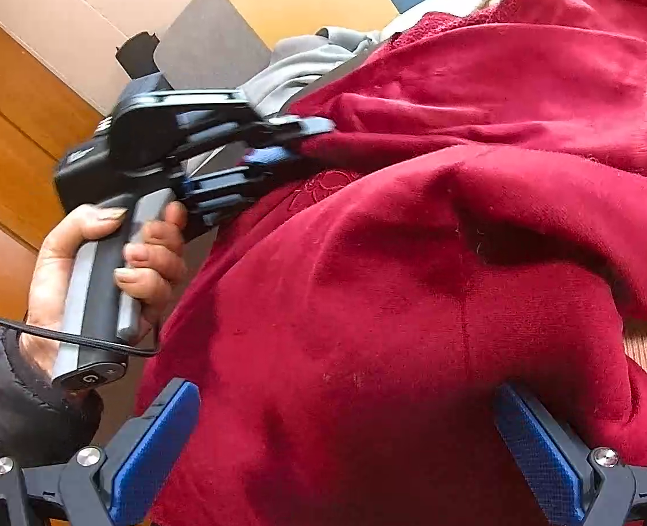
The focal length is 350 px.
The spot at pixel x=449, y=455 is how far from the camera, in mm? Answer in JSON. -> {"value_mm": 101}
What distance is there between the spot at pixel x=394, y=411 and the spot at pixel x=396, y=472, in mm? Answer in JSON. -> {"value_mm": 25}
i need the depth for the spot at pixel x=396, y=472
In mm, please. Answer in JSON. -> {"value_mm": 108}
how far away is the spot at pixel x=533, y=380 from the camera in this shot
In mm, please. Answer in JSON. -> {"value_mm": 91}
need distance the spot at pixel x=533, y=380 to the spot at pixel x=449, y=455
In mm, please. Answer in JSON. -> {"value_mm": 38}
The spot at pixel x=426, y=403 — depth, in mm? Answer in JSON. -> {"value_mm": 106}
Report the point-to-point distance between the spot at pixel x=426, y=403 and the spot at pixel x=500, y=489. In mm, please. Answer in JSON. -> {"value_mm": 42}
